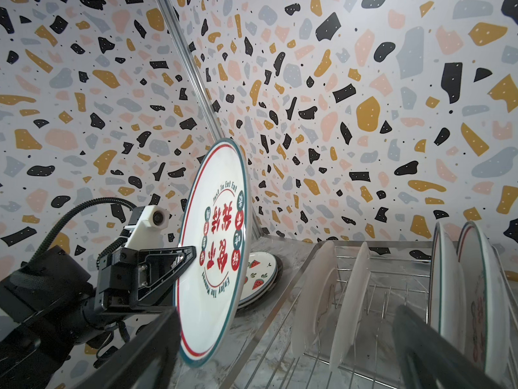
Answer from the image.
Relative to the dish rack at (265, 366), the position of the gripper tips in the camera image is higher.
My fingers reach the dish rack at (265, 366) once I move 0.039 m to the left, 0.363 m down and 0.163 m forward.
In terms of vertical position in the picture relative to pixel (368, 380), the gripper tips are further up.
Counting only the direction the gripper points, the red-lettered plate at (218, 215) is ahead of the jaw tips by 0.145 m.
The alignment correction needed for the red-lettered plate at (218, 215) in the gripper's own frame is 0.075 m to the left and 0.042 m down.
